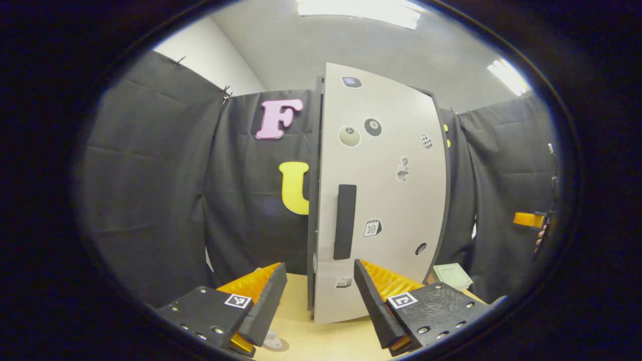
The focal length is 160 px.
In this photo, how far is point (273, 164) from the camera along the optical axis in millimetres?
889

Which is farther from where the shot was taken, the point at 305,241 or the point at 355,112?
the point at 305,241

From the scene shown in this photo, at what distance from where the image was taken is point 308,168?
87.1cm

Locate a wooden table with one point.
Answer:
(321, 341)

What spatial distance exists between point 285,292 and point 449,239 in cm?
102.1

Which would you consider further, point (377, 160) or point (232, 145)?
point (232, 145)

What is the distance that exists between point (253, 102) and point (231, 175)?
24.14 inches

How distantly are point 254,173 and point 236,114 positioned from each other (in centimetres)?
54.8

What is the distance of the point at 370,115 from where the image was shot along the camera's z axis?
383 mm

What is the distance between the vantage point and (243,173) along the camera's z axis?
889 mm

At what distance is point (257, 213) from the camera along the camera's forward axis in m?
0.857

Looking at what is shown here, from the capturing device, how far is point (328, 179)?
37.0cm

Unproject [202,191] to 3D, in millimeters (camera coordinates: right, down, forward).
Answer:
(-753, 59, 819)

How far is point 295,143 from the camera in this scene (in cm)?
89.8

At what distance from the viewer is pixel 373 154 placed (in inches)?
15.00

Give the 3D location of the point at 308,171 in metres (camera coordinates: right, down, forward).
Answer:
(-0.067, -0.074, 0.868)

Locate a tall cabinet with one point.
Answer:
[381, 200]

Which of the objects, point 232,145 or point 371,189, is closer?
point 371,189

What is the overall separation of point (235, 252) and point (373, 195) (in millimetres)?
919
